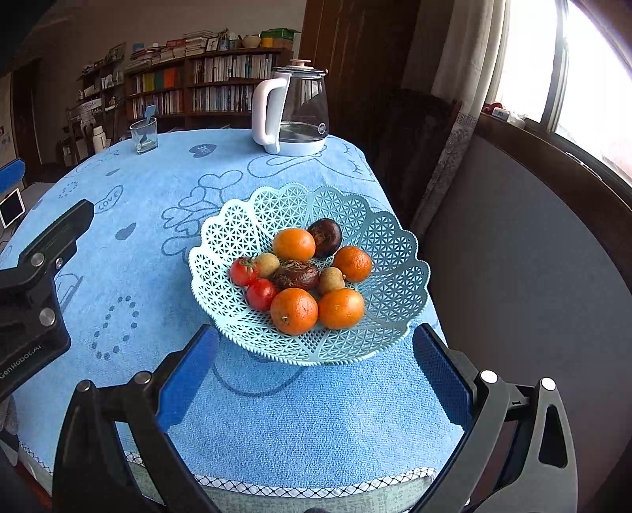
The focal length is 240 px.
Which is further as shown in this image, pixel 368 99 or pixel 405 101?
pixel 368 99

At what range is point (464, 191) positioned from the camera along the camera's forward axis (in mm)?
845

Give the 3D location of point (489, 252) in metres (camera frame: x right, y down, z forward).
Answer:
(0.588, -0.020, 0.656)

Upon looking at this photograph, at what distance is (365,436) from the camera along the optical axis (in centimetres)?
13.8

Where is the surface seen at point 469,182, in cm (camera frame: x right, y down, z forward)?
(63.9, -31.2, 80.8)

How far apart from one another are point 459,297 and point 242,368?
87.6 cm

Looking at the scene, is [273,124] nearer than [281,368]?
No

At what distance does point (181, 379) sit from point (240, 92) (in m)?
1.942

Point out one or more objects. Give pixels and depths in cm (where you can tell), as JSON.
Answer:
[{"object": "small drinking glass", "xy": [144, 133]}, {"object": "tabletop", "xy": [221, 414], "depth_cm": 14.0}, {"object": "pale blue lattice basket", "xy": [367, 220], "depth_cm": 27.2}, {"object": "glass kettle", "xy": [294, 110]}]

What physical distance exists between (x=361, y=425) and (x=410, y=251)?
0.550 feet

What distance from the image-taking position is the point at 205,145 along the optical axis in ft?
1.532

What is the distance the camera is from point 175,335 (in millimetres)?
182

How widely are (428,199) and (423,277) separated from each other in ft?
3.158

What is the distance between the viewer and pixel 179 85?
1.374 metres

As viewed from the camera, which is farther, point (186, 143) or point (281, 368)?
point (186, 143)

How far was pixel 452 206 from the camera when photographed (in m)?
0.933

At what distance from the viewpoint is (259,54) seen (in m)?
1.229

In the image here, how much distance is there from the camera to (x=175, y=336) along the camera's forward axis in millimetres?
180
